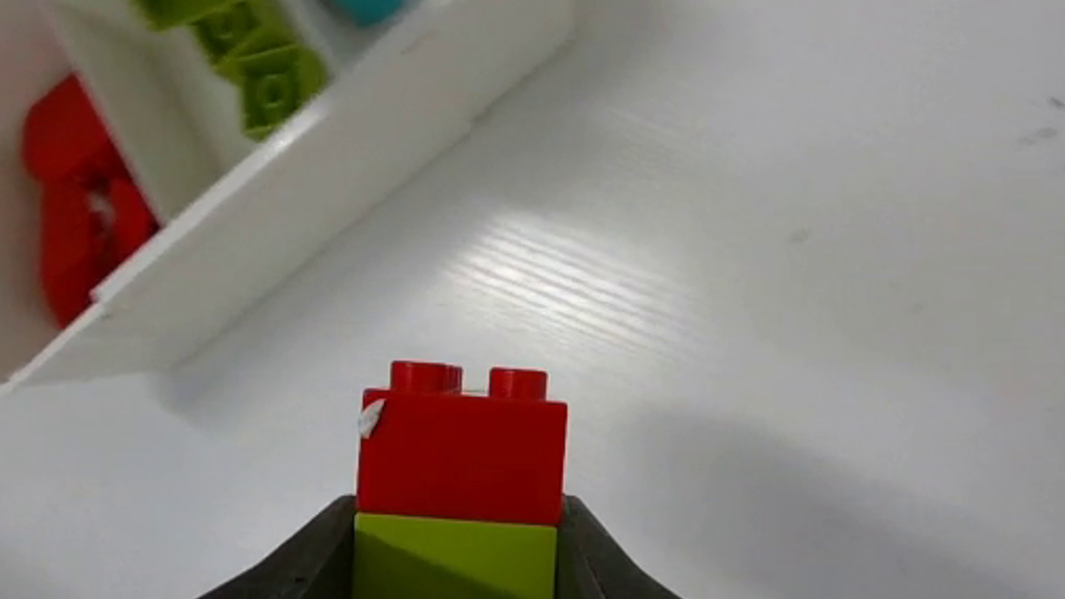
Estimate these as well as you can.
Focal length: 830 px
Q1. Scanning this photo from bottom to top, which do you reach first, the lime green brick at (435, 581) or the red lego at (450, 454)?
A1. the lime green brick

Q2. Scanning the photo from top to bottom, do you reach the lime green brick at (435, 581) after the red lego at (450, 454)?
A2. yes

